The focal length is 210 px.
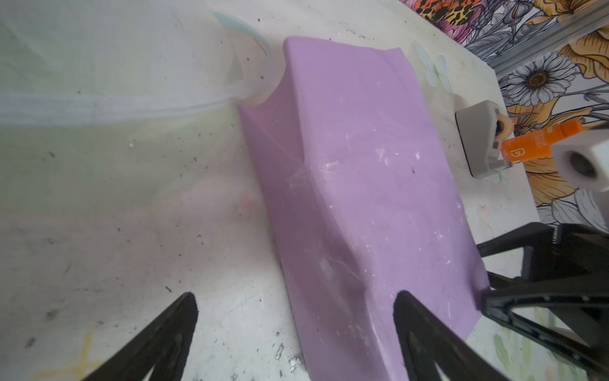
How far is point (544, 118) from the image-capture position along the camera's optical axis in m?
0.556

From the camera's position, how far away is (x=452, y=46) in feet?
1.549

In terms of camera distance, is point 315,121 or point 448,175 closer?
point 315,121

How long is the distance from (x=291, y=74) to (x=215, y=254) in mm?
122

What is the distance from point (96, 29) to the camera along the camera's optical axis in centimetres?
14.6

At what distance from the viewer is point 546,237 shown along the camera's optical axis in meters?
0.176

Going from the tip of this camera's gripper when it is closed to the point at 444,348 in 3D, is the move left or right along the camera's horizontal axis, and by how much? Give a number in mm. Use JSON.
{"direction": "right", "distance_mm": 47}

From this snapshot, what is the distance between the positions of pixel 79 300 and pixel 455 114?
532 millimetres

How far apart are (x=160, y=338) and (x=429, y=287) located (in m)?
0.143

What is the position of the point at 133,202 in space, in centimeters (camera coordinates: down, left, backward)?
(1.1, 10.3, -13.5)

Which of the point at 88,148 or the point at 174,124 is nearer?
the point at 88,148

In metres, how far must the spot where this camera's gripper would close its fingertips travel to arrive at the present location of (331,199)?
0.052

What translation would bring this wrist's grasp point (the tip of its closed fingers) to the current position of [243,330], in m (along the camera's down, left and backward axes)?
(0.044, 0.036, -0.054)

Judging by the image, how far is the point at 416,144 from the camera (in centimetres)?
16.1

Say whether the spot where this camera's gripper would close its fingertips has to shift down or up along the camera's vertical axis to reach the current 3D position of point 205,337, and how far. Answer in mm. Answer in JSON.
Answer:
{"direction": "down", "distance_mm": 41}

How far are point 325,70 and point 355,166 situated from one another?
0.198ft

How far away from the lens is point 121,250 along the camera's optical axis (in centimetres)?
12.7

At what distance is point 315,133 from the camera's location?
0.119 metres

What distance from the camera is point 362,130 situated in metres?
0.135

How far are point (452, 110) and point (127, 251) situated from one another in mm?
504

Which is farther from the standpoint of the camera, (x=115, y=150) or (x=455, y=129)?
(x=455, y=129)

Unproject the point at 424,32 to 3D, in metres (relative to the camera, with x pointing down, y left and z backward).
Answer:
(-0.274, -0.248, -0.415)

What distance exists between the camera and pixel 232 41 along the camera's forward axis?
197mm

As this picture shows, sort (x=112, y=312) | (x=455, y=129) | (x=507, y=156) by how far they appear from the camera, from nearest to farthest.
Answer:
(x=112, y=312), (x=455, y=129), (x=507, y=156)

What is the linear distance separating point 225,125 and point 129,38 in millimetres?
85

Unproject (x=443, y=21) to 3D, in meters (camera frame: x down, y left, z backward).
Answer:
(-0.346, -0.336, -0.489)

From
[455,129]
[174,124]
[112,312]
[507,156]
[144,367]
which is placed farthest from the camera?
[507,156]
